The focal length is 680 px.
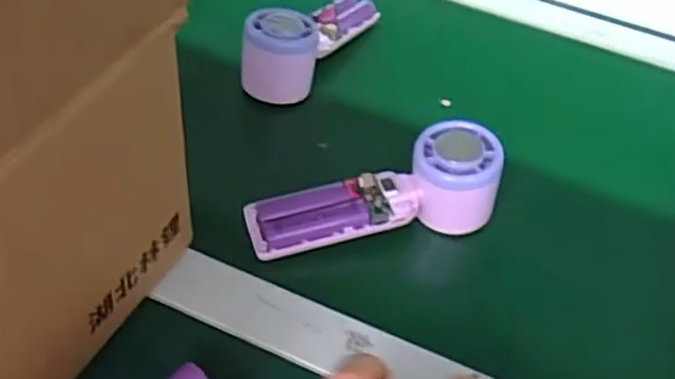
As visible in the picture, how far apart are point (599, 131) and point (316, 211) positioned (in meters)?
0.294

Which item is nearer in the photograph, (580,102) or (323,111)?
(323,111)

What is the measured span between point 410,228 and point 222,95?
187 millimetres

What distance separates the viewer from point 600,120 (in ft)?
1.939

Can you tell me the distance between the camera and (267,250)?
421 mm

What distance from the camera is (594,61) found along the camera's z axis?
62.5cm

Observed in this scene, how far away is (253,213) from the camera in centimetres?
43.9

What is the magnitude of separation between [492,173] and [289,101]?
0.595 feet

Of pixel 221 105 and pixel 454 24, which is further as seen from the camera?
pixel 454 24

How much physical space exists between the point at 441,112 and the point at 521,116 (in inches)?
3.82

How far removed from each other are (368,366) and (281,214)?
0.180 m

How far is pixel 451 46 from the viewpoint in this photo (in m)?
0.659

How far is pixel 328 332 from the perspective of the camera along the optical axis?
1.280 feet

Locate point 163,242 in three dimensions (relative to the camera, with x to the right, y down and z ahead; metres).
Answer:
(-0.096, 0.029, 0.378)

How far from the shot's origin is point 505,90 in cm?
62.6

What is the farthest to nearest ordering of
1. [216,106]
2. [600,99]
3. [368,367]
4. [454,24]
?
[454,24], [600,99], [216,106], [368,367]

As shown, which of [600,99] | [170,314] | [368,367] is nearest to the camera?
[368,367]

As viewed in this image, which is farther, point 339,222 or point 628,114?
point 628,114

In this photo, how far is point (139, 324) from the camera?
1.243ft

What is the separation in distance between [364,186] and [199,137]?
0.542 feet

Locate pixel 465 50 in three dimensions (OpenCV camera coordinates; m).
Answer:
(0.122, -0.132, 0.655)

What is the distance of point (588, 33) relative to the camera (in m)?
0.656

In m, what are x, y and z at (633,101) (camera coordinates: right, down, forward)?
(0.256, -0.076, 0.593)
